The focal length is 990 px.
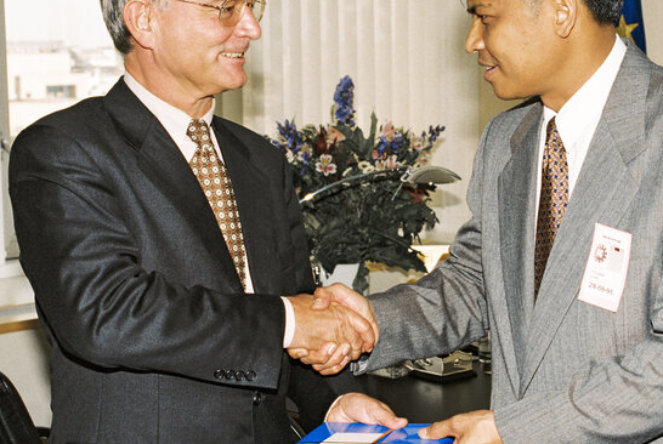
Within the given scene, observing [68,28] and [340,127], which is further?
[68,28]

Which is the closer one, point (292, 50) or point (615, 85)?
point (615, 85)

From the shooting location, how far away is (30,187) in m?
1.80

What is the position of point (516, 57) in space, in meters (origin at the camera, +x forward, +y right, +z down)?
(1.87, 0.35, -0.31)

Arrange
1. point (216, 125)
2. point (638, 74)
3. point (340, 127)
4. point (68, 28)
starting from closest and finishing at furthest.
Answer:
1. point (638, 74)
2. point (216, 125)
3. point (340, 127)
4. point (68, 28)

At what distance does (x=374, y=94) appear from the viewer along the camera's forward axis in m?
5.10

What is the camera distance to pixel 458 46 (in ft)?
17.2

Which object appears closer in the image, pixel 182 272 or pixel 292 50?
pixel 182 272

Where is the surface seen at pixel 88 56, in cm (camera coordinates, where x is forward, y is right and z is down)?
(442, -108, -74)

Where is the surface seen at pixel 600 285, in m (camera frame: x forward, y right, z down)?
(1.68, 0.46, 0.11)

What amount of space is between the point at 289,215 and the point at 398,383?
808 mm

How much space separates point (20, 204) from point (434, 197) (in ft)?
12.1

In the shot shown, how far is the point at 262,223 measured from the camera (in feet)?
6.74

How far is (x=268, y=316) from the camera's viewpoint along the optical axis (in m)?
1.86

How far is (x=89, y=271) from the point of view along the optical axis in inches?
69.0

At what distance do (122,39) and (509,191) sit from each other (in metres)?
0.85

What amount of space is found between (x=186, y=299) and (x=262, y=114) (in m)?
2.98

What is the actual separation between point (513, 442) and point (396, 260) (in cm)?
150

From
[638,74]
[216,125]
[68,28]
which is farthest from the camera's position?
[68,28]

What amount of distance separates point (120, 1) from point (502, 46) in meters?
0.77

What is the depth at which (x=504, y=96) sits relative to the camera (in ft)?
6.43

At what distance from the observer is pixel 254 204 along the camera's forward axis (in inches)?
81.3

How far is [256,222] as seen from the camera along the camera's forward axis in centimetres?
204
